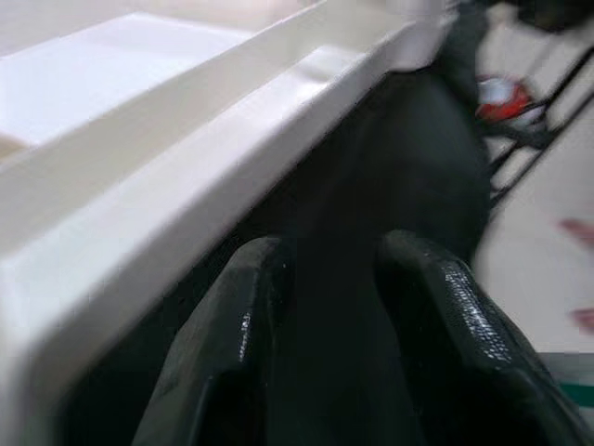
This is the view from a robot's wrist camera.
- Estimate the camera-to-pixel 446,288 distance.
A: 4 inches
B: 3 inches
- B
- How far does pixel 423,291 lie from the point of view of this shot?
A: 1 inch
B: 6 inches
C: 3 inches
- C
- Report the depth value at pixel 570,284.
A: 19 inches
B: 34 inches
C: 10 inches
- B
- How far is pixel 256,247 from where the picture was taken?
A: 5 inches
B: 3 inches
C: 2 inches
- B
